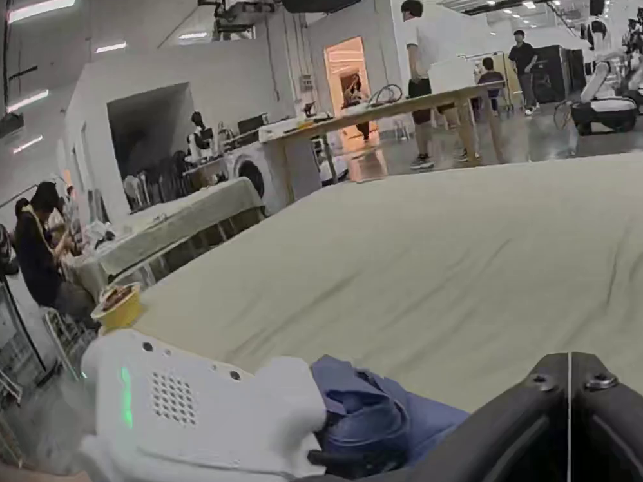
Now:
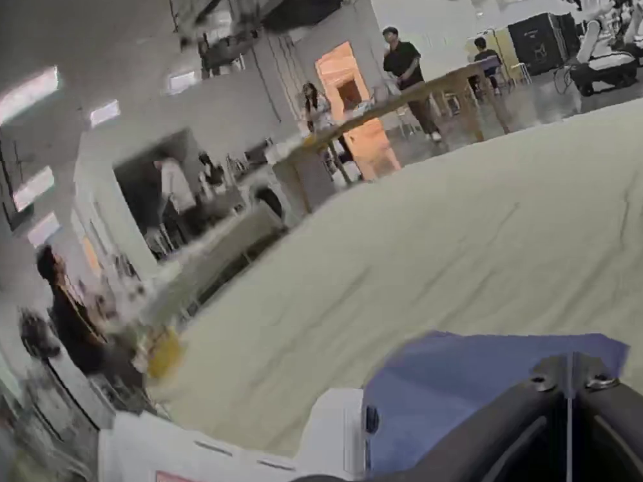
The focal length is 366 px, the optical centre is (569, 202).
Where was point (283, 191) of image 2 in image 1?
[269, 171]
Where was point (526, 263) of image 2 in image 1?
[511, 305]
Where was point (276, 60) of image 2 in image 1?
[287, 38]
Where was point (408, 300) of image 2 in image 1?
[387, 320]
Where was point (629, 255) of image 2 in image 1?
[614, 314]
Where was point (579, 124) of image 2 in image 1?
[577, 169]
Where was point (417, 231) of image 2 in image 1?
[403, 249]
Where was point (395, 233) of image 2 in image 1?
[380, 245]
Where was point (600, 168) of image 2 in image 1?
[593, 219]
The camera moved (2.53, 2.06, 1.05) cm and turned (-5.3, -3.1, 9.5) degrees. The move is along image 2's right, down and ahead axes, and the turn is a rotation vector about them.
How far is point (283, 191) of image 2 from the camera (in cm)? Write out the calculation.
In image 1: (269, 171)
Lens distortion: too large to triangulate
Depth ≈ 230.0 cm
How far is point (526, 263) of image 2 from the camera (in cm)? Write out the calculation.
In image 1: (511, 305)
Lens distortion: small
Corrected for the turn = (511, 305) rotated by (5.3, 3.1, -9.5) degrees = (547, 275)
Parallax in x = 547 - 526 = 21 px
Pixels from centre = 547 - 569 = -22 px
Depth = (focal length * move right - pixels from centre * move ahead) / parallax = (366 * 2.53 - (-22) * 1.05) / 21 = (925.98 - (-23.1)) / 21 = 949.08 / 21 = 45.2 cm
